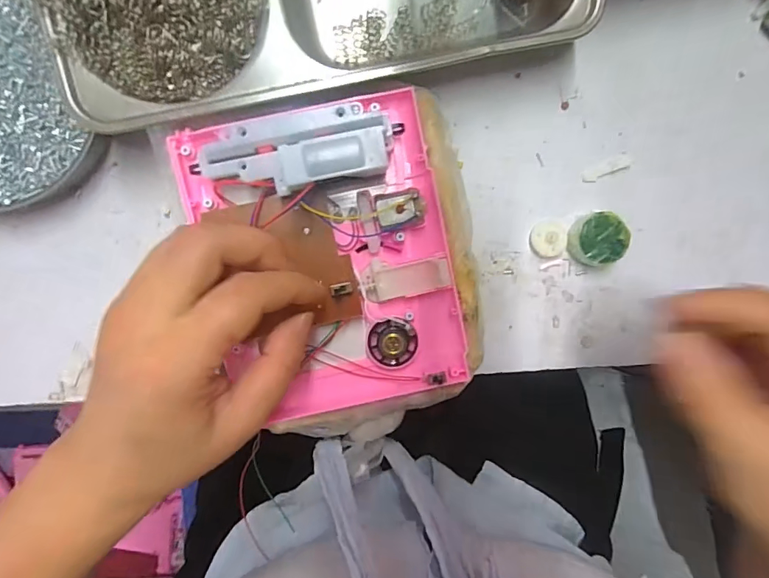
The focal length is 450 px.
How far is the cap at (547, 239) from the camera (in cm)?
28.9
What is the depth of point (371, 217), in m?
0.221
